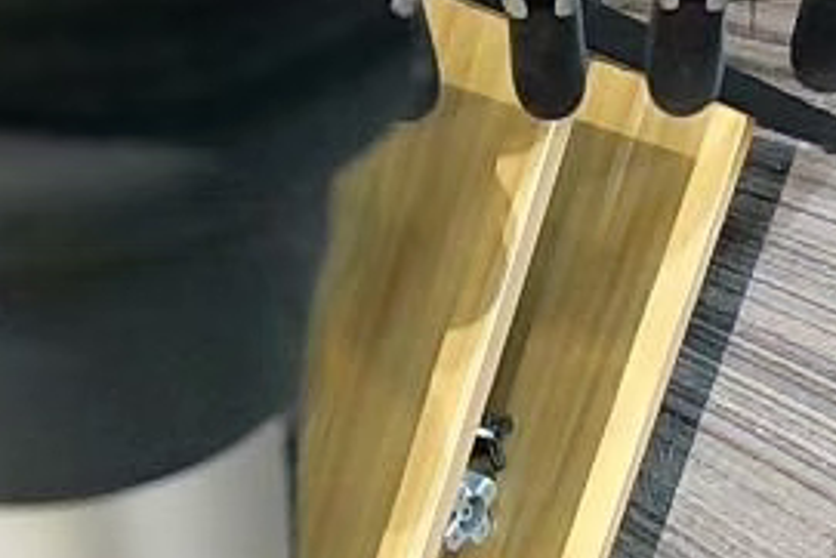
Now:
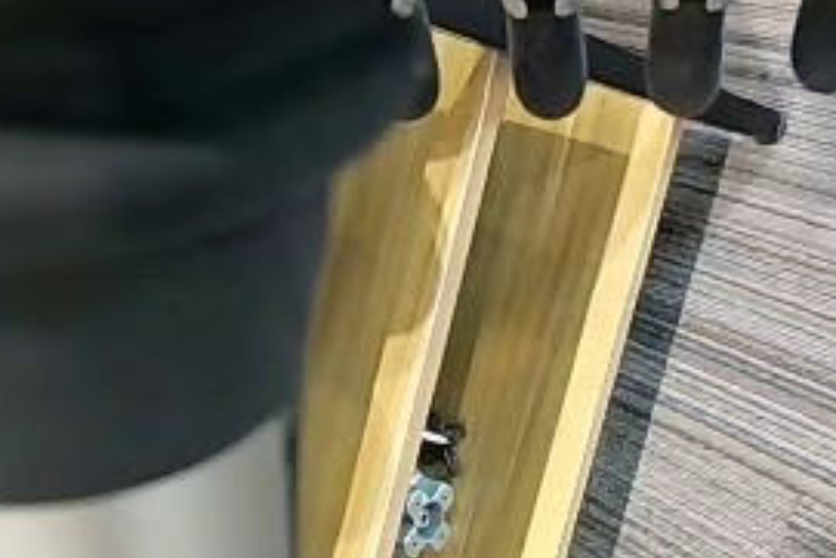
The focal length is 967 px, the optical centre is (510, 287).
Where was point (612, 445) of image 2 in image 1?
[658, 451]
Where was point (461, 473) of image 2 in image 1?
[505, 468]
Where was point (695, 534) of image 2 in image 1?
[738, 546]
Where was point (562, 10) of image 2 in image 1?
on the gripper
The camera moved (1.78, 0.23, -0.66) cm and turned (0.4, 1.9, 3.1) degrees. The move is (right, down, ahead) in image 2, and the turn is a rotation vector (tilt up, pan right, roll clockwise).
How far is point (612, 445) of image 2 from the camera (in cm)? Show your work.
Same point in image 1: (658, 451)
Lens distortion: small
Without the rotation = (658, 451) rotated by (-0.4, -1.9, -3.1) degrees = (634, 450)
Parallax in x = 634 - 612 = 22 px
Pixels from centre = 634 - 510 = 124 px
Depth = (focal length × move right - pixels from centre × move ahead) / parallax = (967 × 1.78 - 124 × (-0.66)) / 22 = (1721.26 - (-81.84)) / 22 = 1803.1 / 22 = 82.0 cm
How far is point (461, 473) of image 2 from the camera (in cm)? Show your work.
Same point in image 1: (505, 468)
Lens distortion: small
Without the rotation = (505, 468) rotated by (-0.4, -1.9, -3.1) degrees = (483, 476)
Parallax in x = 483 - 461 = 22 px
Pixels from centre = 483 - 510 = -27 px
Depth = (focal length × move right - pixels from centre × move ahead) / parallax = (967 × 1.78 - (-27) × (-0.66)) / 22 = (1721.26 - 17.82) / 22 = 1703.44 / 22 = 77.4 cm
